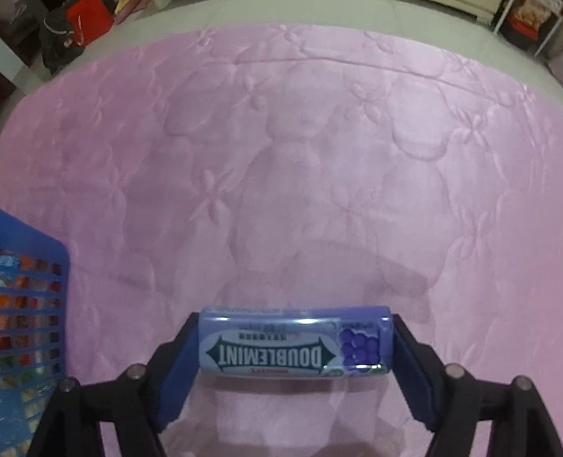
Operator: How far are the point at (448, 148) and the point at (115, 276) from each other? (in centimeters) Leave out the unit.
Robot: 21.0
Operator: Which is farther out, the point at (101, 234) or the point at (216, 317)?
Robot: point at (101, 234)
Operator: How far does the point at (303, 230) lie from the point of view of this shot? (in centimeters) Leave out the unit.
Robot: 12.9
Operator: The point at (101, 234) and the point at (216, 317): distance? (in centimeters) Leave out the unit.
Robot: 11.0
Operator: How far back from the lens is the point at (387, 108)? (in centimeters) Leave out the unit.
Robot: 14.2
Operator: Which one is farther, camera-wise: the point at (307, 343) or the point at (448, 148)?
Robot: point at (448, 148)
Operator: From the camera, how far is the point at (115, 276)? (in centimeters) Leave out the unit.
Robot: 13.4
